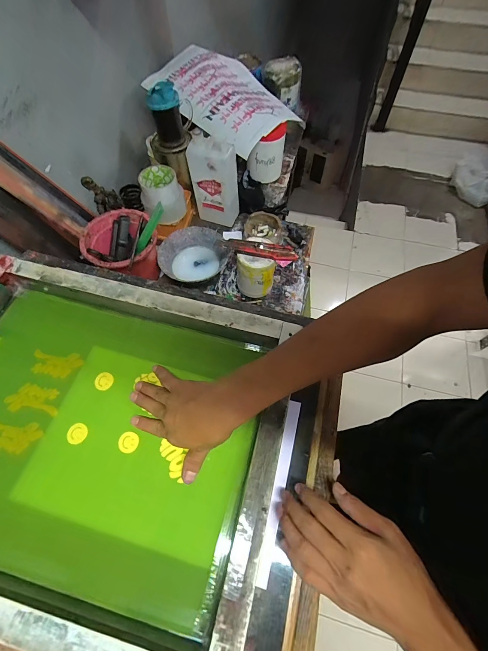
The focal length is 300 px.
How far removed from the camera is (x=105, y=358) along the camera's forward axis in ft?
1.49

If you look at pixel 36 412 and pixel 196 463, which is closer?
pixel 196 463

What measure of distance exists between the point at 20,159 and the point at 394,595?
2.842 ft

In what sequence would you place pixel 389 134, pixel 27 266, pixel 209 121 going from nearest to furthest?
pixel 27 266
pixel 209 121
pixel 389 134

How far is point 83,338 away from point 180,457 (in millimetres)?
239

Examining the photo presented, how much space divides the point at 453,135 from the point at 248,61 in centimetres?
193.5

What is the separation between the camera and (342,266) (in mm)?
1711

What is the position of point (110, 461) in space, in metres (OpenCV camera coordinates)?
(-0.177, 0.180, 0.393)

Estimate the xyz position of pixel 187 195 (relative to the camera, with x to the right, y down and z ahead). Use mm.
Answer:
(-146, -338, 774)

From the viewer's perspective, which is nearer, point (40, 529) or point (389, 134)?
point (40, 529)

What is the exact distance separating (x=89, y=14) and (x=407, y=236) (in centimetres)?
176.1

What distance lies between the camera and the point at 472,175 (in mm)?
1856

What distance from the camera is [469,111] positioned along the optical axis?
6.591 feet

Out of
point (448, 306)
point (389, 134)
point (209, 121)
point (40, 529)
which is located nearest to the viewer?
point (448, 306)

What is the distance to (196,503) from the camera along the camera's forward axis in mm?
374

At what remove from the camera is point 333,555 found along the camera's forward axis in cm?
28.5

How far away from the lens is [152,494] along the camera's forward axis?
0.38 m

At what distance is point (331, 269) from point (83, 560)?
1.64 meters

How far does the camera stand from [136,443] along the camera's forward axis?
402 millimetres

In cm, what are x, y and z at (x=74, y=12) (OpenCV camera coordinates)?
(-37.7, -69.8, 66.3)

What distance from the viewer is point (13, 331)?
0.47 m

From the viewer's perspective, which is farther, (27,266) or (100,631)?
(27,266)

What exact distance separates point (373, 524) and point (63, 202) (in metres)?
0.78
